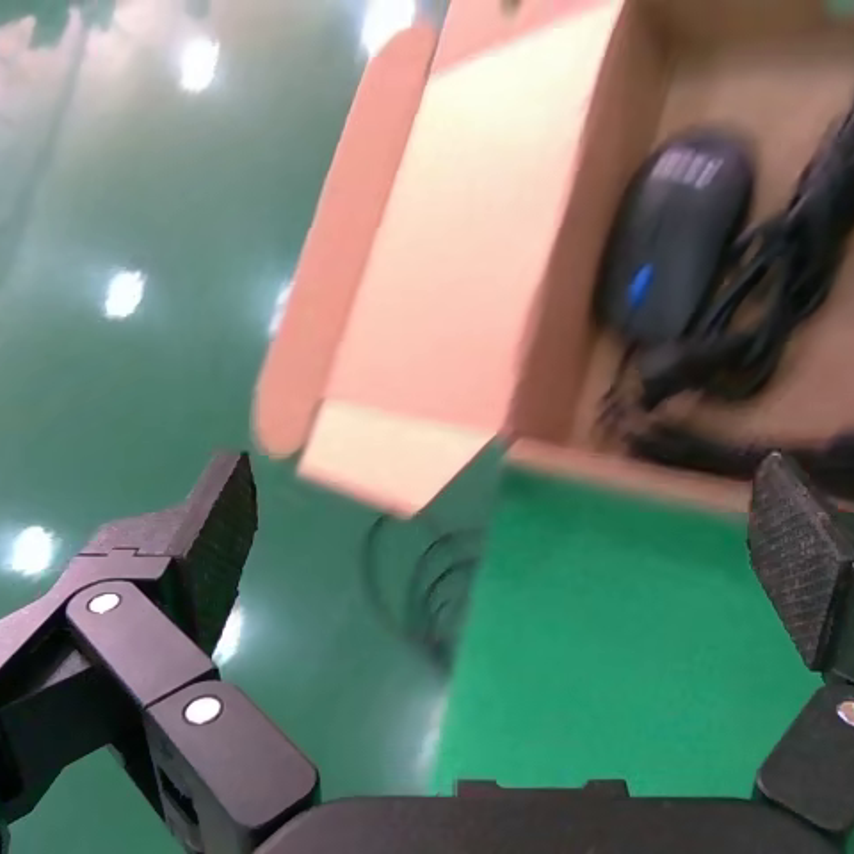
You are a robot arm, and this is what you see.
Q: What's the biggest dimension of the mouse?
A: The length of the mouse is about 0.10 m.
Q: How wide does the hand have to open to take the mouse?
A: The width of the mouse is 0.05 m.
Q: Can you tell me whether the box or the mouse is closer to the camera?
A: Of the box and the mouse, the lower depth value goes to the mouse.
